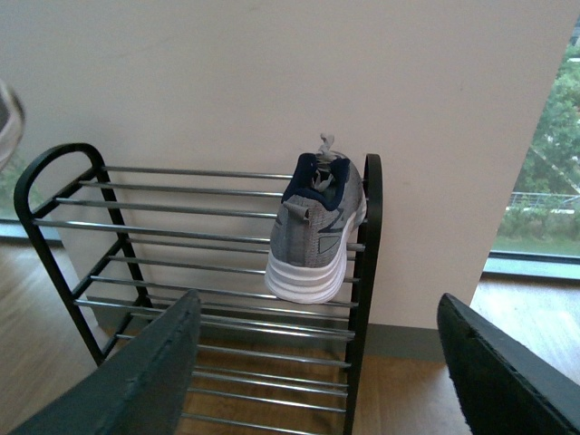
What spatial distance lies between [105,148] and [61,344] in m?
0.631

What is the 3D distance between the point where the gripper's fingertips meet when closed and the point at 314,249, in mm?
240

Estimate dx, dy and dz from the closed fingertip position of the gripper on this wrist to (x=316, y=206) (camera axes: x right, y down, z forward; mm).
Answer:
(15, -36, 220)

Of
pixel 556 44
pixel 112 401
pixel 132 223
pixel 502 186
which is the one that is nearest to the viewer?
pixel 112 401

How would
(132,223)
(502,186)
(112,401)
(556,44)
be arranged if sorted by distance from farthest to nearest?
(132,223), (502,186), (556,44), (112,401)

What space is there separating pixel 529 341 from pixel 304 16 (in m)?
0.993

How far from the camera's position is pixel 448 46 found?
510 millimetres

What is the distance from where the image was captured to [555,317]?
1.045 metres

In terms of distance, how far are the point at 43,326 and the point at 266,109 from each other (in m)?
0.936

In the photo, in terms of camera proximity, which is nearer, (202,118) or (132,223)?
(202,118)

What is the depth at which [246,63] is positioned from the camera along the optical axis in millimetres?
558

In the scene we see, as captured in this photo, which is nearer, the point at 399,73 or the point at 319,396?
the point at 399,73

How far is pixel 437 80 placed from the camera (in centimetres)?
53.6

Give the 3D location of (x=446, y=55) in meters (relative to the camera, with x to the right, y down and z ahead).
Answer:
(0.225, -0.240, 0.517)

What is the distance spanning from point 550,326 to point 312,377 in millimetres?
706

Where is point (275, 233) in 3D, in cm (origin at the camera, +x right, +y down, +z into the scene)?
(-1.4, 1.1, 34.9)

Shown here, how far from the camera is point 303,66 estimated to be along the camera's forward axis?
549 millimetres

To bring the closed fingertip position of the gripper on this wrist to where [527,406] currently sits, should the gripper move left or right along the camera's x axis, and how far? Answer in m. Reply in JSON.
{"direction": "right", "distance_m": 0.037}

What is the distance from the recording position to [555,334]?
98.7cm

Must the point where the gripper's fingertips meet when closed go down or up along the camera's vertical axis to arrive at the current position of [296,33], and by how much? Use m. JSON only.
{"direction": "up", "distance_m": 0.299}

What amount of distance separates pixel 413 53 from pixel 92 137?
0.565m

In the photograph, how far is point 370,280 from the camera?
48.2 centimetres

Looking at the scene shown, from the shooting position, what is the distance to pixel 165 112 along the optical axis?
24.32 inches

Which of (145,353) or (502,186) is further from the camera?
(502,186)

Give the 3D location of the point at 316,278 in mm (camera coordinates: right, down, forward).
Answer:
(26, 55, 353)

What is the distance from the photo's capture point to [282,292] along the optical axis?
36.3 centimetres

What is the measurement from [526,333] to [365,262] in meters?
0.809
